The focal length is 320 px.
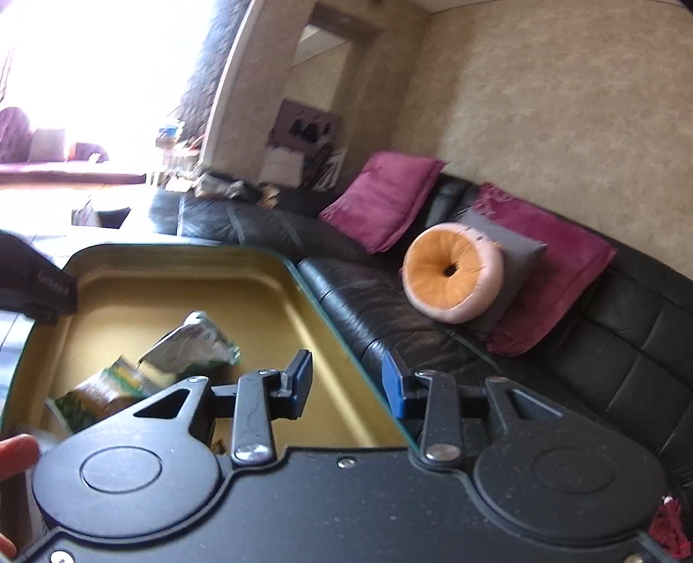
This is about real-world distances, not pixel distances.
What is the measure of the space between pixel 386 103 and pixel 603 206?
1.707 m

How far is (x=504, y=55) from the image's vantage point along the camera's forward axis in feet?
4.536

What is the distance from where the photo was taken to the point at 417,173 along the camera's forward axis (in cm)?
161.2

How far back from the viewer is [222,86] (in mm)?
1634

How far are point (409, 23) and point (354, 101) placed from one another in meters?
0.812

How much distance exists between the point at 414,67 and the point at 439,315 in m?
2.078

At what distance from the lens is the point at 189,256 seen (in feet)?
0.920

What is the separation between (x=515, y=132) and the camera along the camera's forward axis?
1.418 metres

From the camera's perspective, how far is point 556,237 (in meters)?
0.957

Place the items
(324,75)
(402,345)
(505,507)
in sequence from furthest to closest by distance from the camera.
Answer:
1. (324,75)
2. (402,345)
3. (505,507)

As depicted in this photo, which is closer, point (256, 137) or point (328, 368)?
point (328, 368)

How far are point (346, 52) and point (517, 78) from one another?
151.7 centimetres

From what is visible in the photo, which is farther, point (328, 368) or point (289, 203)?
point (289, 203)

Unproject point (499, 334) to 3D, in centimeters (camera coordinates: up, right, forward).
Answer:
(-15.9, 46.6, 93.4)

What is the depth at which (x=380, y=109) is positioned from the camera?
215.7cm

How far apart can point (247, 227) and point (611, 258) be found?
1389 millimetres

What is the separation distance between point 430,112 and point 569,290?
5.276 ft

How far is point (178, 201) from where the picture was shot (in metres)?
1.501

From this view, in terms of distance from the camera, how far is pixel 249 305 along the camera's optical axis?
0.285 meters

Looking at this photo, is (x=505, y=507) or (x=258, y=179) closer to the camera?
(x=505, y=507)

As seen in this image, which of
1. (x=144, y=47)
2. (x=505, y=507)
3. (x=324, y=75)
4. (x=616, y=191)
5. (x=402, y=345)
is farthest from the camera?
(x=324, y=75)

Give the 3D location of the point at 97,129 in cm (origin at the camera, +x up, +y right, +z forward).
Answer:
(129.4, -212.8, 186.8)

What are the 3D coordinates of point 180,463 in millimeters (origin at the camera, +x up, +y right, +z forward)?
(-34, -32, 48)
